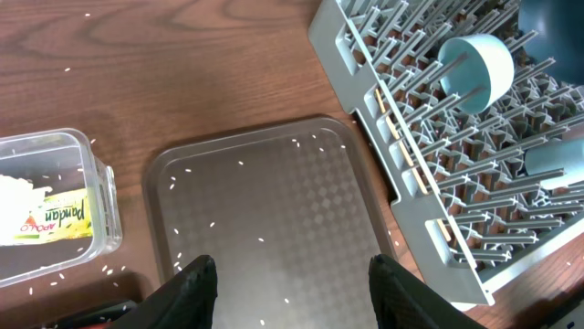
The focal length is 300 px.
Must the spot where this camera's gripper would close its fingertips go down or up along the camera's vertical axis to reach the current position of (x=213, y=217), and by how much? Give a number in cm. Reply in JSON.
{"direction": "down", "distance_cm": 3.5}

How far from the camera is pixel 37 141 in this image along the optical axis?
284 millimetres

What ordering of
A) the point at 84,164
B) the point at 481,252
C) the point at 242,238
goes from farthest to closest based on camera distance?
the point at 481,252 > the point at 242,238 > the point at 84,164

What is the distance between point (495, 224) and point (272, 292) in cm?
36.5

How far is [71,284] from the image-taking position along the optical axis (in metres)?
0.34

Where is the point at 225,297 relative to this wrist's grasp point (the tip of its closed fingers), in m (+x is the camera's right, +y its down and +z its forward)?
(-0.084, 0.130, 0.270)

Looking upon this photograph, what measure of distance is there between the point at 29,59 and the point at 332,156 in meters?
0.43

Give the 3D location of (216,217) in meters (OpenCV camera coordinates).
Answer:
(-0.102, 0.068, 0.388)

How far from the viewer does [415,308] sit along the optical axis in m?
0.06

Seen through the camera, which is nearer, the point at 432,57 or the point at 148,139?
the point at 148,139

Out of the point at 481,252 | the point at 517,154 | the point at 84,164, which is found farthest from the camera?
the point at 517,154

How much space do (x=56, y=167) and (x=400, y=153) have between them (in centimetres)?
42.6

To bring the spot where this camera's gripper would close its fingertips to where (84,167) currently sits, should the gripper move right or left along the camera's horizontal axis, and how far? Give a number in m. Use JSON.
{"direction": "left", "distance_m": 0.202}

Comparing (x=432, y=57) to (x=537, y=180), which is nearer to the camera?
(x=537, y=180)

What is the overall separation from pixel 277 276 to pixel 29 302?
10.94 inches

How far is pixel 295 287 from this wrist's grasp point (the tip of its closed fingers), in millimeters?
317

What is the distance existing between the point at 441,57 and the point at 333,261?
0.36 meters

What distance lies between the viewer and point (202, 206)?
0.39 m

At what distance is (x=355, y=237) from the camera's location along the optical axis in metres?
0.42

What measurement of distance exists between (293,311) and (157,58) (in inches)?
15.72

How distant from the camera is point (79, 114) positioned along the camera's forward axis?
387mm

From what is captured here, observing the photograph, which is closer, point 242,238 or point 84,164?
point 84,164

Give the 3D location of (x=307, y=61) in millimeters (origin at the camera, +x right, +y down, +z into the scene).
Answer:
(22, -168, 483)

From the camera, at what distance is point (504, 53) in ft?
1.33

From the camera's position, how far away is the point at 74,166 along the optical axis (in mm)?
357

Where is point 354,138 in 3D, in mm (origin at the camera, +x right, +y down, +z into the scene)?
(93, -41, 458)

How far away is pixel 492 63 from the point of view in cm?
39.5
